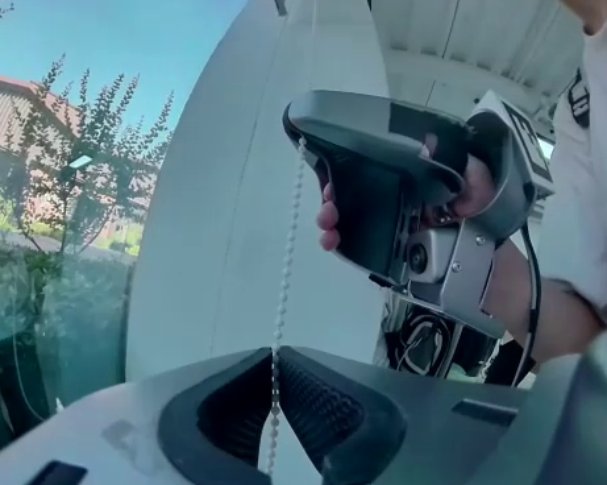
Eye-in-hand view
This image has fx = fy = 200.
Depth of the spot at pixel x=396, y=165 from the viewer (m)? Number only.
0.10
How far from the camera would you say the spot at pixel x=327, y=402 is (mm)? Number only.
65
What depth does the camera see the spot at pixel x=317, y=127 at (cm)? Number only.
10
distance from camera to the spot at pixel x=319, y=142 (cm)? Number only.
11
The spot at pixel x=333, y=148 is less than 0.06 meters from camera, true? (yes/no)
No
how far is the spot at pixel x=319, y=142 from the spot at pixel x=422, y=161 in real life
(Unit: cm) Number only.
5
